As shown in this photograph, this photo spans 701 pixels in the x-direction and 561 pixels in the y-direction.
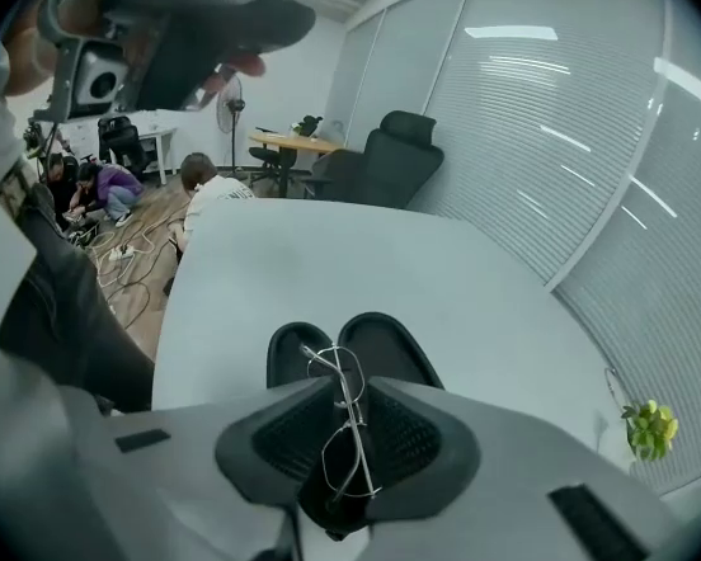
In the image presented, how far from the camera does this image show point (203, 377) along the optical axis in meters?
0.138

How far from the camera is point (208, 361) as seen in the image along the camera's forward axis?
0.492 ft

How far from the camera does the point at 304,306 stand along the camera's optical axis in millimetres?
227

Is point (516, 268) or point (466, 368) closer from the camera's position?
point (466, 368)

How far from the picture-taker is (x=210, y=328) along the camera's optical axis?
0.173m

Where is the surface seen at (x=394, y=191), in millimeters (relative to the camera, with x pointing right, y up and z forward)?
(241, 496, 985)

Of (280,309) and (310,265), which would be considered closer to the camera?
(280,309)

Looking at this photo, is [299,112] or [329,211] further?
[299,112]

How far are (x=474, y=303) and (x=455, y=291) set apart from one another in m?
0.044

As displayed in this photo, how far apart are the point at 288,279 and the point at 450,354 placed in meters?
0.235

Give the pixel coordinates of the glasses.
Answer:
[347,416]

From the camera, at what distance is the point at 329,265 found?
0.294 m

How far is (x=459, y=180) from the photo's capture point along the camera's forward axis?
80.2 centimetres

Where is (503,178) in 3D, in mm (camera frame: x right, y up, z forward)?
(638, 426, 611)

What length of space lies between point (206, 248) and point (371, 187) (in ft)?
3.361

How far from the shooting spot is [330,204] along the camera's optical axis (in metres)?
0.466

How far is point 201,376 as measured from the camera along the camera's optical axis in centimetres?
13.8

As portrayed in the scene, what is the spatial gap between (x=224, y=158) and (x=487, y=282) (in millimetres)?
3297
